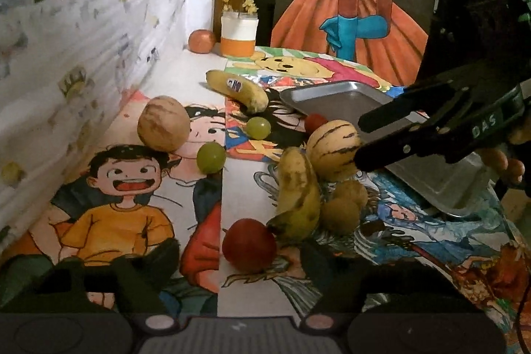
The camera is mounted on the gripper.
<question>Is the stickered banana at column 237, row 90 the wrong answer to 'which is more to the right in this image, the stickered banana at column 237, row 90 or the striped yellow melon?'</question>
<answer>yes</answer>
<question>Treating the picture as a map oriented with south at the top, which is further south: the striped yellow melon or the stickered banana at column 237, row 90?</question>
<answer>the stickered banana</answer>
